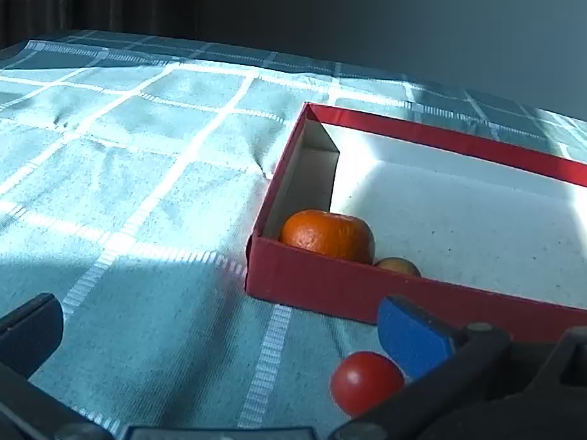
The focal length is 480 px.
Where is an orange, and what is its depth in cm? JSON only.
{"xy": [328, 234], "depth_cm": 20.5}
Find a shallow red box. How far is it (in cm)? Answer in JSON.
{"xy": [363, 289], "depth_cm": 19.4}
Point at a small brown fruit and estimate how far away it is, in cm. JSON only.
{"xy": [399, 267], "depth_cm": 20.1}
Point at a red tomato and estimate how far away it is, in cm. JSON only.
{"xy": [365, 380], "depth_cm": 15.5}
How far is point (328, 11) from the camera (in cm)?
115.7
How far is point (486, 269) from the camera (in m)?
0.243
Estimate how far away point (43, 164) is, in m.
0.306
